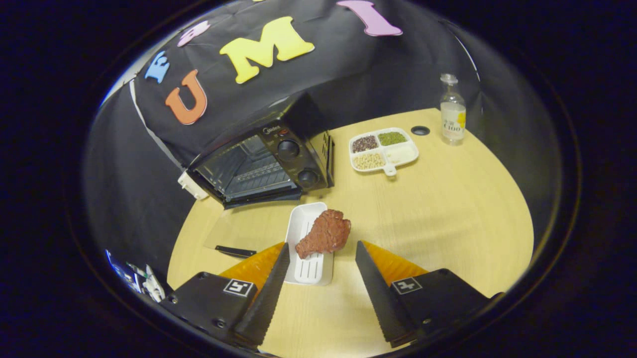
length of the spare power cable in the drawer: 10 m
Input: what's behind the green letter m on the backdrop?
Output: the m is yellow, and it's on black fabric
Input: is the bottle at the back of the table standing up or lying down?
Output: standing upright
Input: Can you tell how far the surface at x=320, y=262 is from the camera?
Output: Approximately 8.5 in.
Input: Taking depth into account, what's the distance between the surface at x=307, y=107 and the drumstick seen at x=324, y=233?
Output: Approximately 11.6 in.
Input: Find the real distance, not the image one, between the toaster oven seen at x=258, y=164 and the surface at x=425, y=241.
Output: Approximately 18.4 in.
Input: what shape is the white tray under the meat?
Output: it's a rectangle with rounded corners.
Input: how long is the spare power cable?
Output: 10 m
